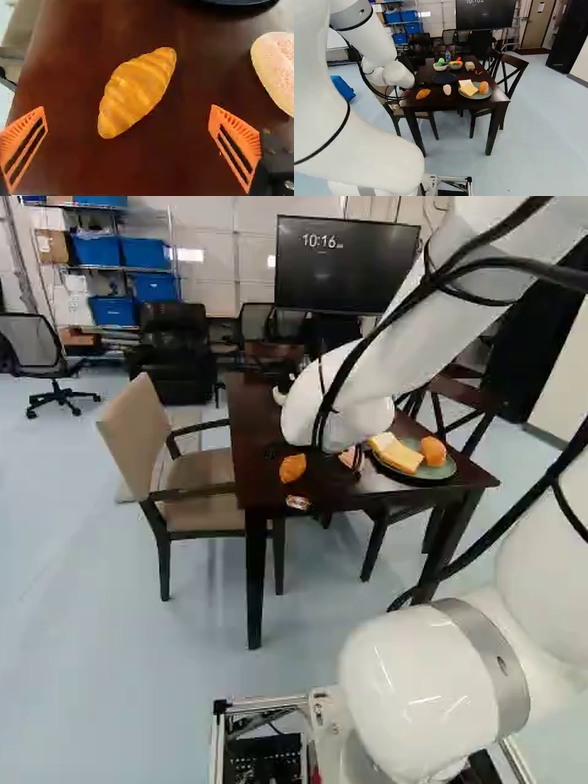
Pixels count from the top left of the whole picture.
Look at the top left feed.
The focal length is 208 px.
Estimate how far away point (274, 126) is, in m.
0.259
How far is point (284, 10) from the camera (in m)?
0.343
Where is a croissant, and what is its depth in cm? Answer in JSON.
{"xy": [138, 93], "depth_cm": 23.9}
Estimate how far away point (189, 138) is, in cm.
25.5
